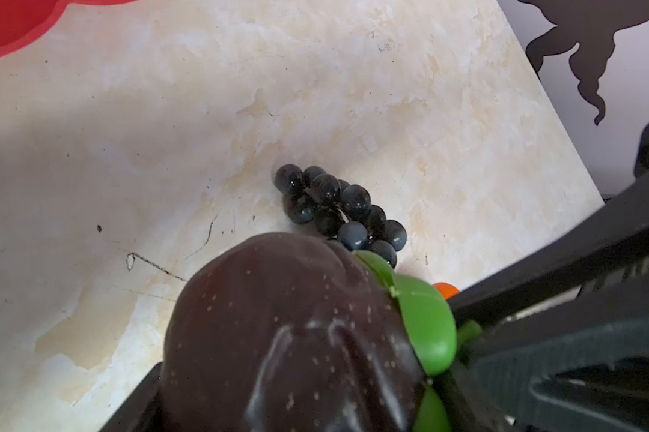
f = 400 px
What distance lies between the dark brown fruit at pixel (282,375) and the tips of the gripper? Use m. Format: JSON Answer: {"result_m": 0.030}
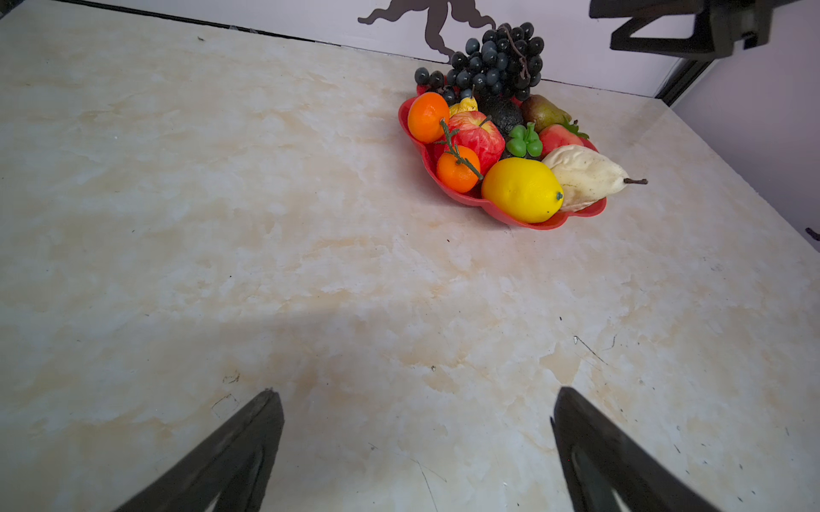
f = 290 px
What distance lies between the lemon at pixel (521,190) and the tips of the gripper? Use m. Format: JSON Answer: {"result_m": 0.220}
